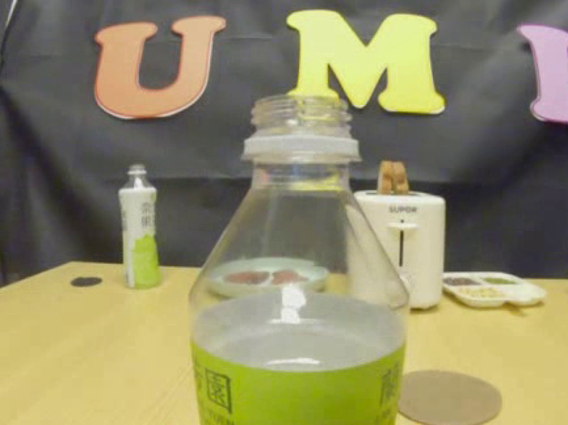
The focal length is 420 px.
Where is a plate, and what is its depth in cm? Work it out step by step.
Location: (243, 277)
Edge pixels: (207, 280), (327, 271)
Size in pixels = sqrt((327 - 207)**2 + (280 - 271)**2) = 120 px
Physical size ~ 3.1 cm
Depth = focal length * physical size / size in pixels = 420 * 3.1 / 120 = 10.8 cm
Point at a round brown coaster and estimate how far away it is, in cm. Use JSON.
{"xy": [446, 398], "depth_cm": 29.1}
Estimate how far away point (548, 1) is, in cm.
71.8
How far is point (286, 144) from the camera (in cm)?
10.6
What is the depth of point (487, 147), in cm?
80.9
